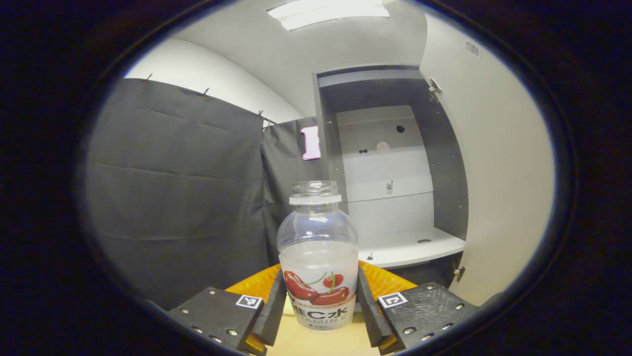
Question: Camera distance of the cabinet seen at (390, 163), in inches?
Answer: 22.9 inches

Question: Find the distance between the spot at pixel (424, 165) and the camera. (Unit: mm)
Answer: 529 millimeters

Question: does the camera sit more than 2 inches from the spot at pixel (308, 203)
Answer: yes

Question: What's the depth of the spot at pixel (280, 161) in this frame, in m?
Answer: 1.176 meters

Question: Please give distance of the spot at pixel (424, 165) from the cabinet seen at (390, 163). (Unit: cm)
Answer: 15.0 centimeters

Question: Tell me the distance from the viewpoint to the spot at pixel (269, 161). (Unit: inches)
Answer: 45.6 inches

